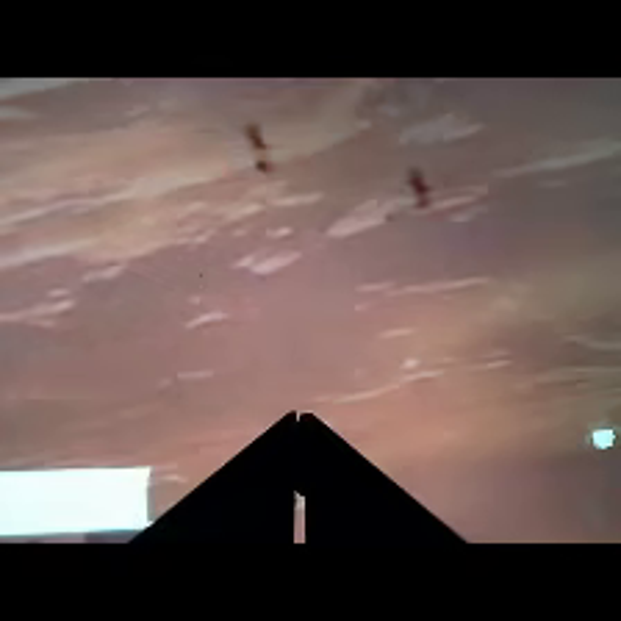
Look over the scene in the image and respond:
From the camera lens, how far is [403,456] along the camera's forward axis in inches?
15.58

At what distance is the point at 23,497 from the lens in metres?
0.367

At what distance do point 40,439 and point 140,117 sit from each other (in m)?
0.188

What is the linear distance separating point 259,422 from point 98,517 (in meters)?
0.103

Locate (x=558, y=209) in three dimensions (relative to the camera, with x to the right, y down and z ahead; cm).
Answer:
(16.0, -6.7, 39.5)

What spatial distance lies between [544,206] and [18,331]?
1.024 ft

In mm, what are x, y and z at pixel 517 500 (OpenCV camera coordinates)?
(139, 109, 406)

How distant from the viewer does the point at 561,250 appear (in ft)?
1.310

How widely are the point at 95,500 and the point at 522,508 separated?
0.253 metres

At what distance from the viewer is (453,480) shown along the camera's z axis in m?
0.400

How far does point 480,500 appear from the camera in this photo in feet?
1.318

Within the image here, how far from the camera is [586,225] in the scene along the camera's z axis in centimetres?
39.7

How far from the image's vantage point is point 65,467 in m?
0.371

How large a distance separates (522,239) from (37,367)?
11.43 inches

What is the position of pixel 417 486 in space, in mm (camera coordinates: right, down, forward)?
(76, 99, 397)

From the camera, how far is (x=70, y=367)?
377mm

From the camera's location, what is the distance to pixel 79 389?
0.377 m
